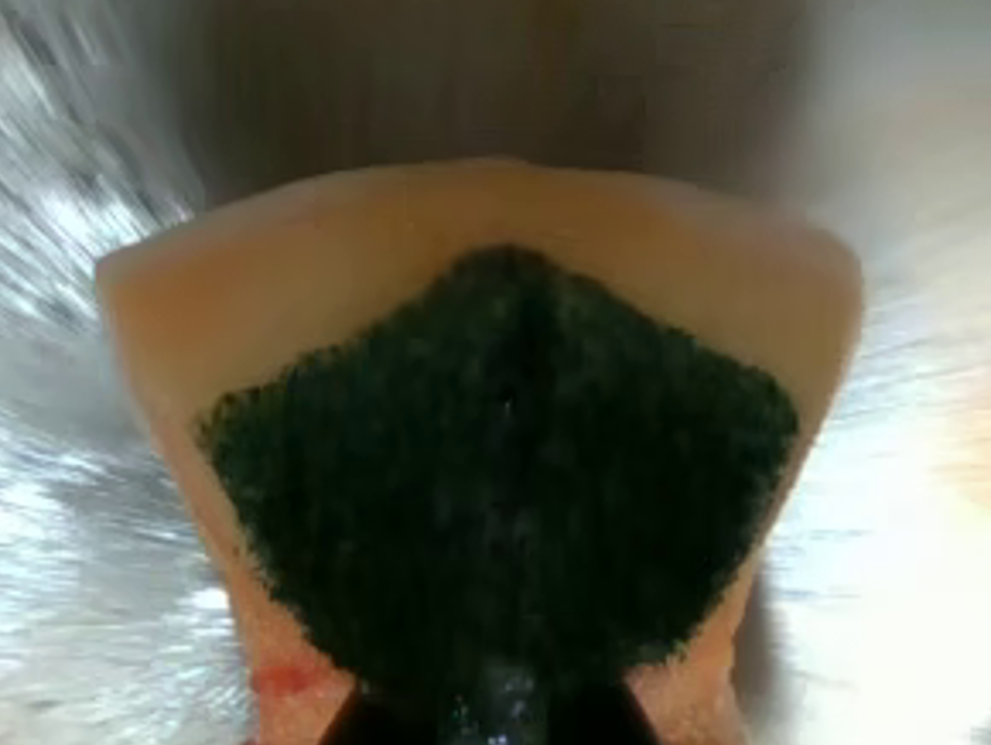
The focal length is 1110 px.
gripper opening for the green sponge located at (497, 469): 3.8 centimetres
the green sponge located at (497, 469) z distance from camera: 8.2 centimetres
